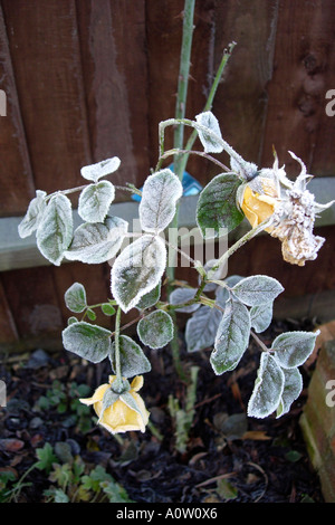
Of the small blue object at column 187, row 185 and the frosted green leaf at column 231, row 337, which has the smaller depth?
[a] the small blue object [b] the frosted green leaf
b
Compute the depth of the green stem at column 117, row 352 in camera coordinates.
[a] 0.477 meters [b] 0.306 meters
a
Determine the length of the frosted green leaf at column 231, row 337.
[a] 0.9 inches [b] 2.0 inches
b
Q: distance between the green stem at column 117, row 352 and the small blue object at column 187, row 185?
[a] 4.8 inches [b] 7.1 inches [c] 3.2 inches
b
